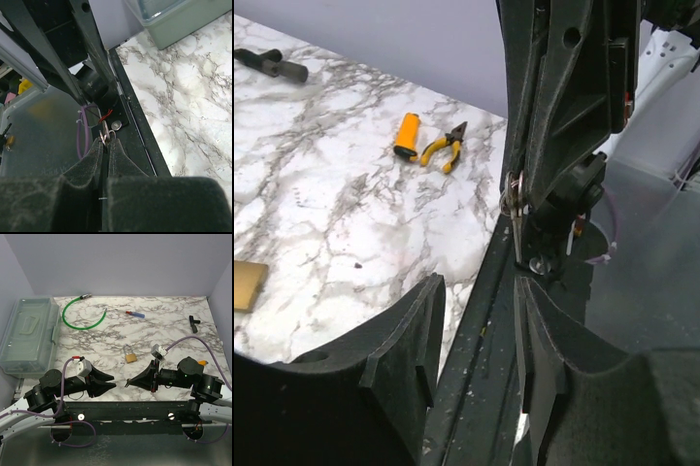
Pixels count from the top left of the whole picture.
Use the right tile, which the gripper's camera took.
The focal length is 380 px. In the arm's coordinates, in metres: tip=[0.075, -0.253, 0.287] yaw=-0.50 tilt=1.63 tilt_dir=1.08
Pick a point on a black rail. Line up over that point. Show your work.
Black rail: at (474, 369)
Where the gripper would land: (409, 460)
Error right in the picture ≈ 0.057 m
Error up in the picture ≈ 0.094 m
Picture right, in the arm's axes = (cos(yaw), sin(yaw)) = (cos(-0.50), sin(-0.50)) = (0.878, -0.479)
Picture up, in the arm's axes = (-sin(yaw), cos(yaw)) = (0.479, 0.878)
Move = error right × picture right + error up × picture up = 0.057 × (0.878, -0.479) + 0.094 × (0.479, 0.878) = (0.095, 0.055) m
New position = tip + move = (0.075, -0.253) + (0.095, 0.055) = (0.170, -0.198) m
Distance to move = √(0.095² + 0.055²) = 0.110 m
Lined up to begin with (within 0.02 m)? 0.110 ≥ 0.02, so no
